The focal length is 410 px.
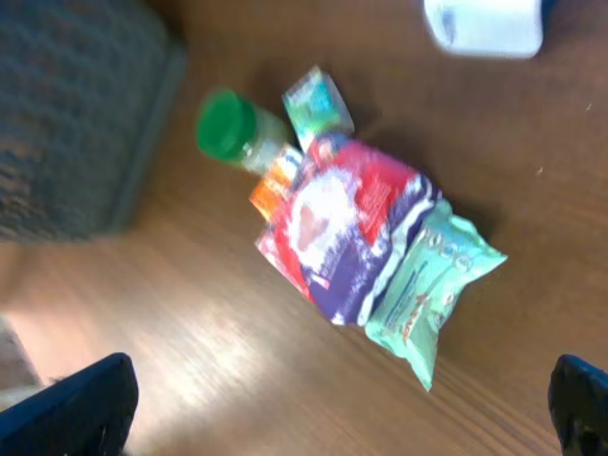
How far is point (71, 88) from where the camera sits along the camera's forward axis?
0.53 m

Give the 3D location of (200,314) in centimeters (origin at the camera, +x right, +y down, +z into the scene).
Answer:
(-12.3, 10.5, 50.8)

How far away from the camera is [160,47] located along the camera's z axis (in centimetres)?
59.6

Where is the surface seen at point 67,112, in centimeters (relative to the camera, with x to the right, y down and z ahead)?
(-29.5, -14.6, 54.0)

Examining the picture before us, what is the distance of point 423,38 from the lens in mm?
378

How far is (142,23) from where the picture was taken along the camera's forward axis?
566 mm

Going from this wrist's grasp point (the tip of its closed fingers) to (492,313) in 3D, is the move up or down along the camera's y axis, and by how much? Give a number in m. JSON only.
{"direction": "down", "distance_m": 0.030}

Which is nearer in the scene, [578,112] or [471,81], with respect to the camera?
[578,112]

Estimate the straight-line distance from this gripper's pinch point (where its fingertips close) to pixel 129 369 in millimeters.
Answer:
48

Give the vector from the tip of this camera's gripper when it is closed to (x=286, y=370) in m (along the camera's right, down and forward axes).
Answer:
(-0.024, 0.107, 0.318)

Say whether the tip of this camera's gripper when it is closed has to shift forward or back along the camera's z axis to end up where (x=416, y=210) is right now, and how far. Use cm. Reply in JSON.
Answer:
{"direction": "forward", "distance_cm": 21.0}

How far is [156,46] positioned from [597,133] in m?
0.55

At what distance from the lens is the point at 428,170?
352mm

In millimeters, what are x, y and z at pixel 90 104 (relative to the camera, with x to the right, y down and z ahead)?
(-276, -161, 557)

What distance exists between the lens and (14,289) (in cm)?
88.5

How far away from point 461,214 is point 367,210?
0.267ft

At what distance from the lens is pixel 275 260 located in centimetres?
37.3

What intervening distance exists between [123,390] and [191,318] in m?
0.44

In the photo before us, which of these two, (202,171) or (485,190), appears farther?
(202,171)

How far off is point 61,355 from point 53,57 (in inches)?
18.60

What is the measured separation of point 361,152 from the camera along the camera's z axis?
335 mm

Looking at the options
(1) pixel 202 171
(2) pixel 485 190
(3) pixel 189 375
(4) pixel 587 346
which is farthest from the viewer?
(1) pixel 202 171

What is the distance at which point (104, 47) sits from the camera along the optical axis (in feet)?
1.78

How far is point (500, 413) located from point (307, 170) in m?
0.24

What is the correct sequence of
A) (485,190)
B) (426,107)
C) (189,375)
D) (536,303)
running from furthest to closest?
(189,375), (426,107), (485,190), (536,303)

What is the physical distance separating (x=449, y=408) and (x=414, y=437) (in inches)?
1.52

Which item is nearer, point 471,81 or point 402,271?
point 402,271
